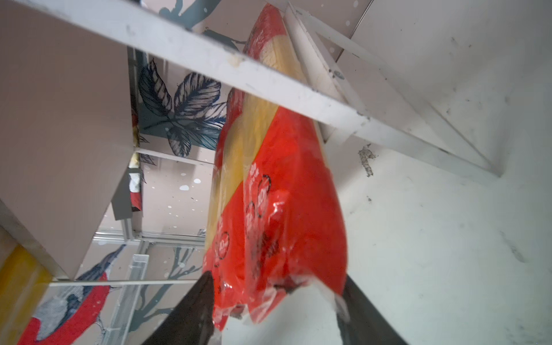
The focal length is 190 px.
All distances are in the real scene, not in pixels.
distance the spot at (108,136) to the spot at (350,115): 28cm
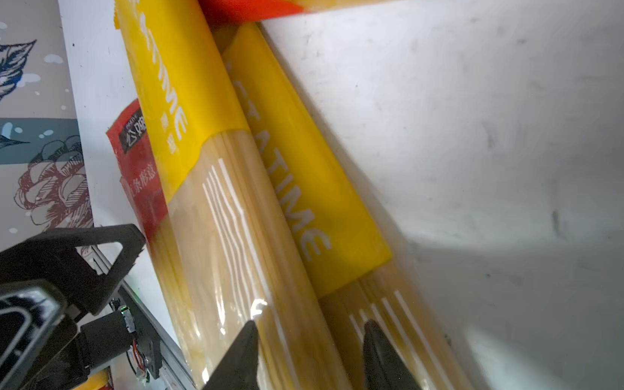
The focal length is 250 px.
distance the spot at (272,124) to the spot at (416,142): 7cm
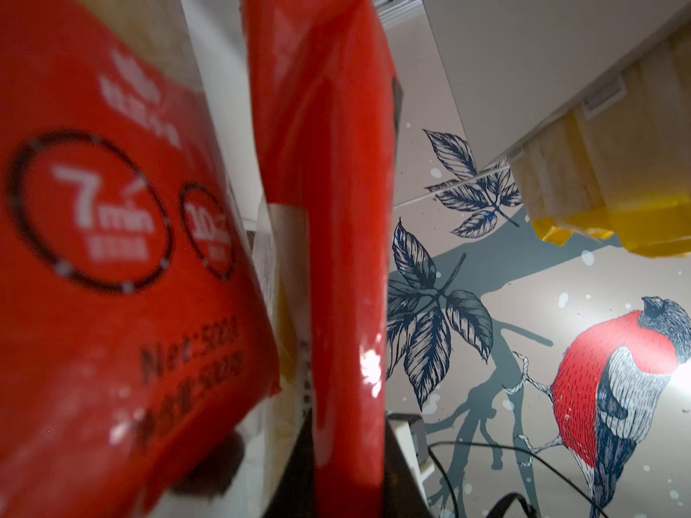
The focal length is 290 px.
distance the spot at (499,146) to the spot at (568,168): 6cm
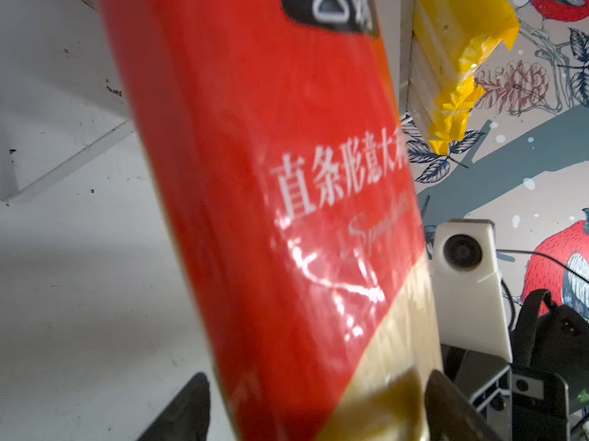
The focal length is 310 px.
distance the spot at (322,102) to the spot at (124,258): 32cm
